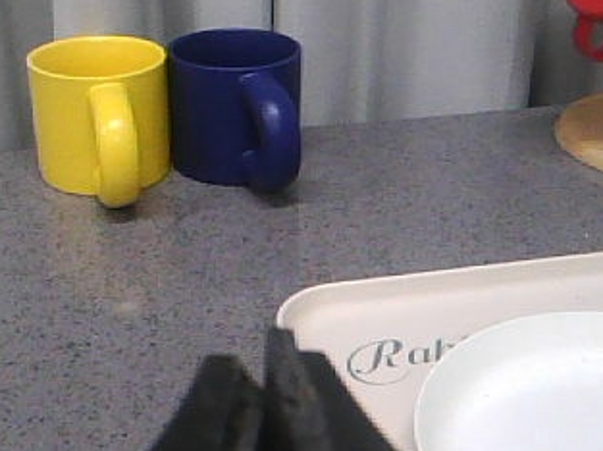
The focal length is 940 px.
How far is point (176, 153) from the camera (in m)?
0.631
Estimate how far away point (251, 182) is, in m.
0.598
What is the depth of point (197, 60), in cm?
64.9
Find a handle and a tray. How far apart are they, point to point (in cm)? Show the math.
Handle: at (110, 103), depth ≈ 55.7 cm
Tray: at (384, 330), depth ≈ 46.4 cm
Offset across the image ≈ 19.2 cm
Depth offset = 55.7 - 46.4 = 9.3 cm
Distance = √(offset across the image² + depth offset²) = √(19.2² + 9.3²) = 21.3 cm
